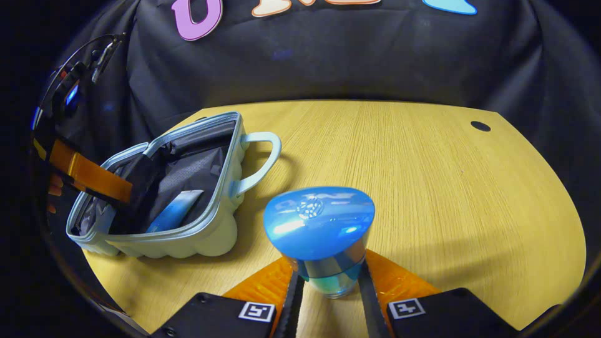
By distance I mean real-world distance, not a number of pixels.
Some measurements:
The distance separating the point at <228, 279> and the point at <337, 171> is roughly 23 centimetres.
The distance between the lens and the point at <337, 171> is 30 centimetres.
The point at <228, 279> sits 18 centimetres from the camera.
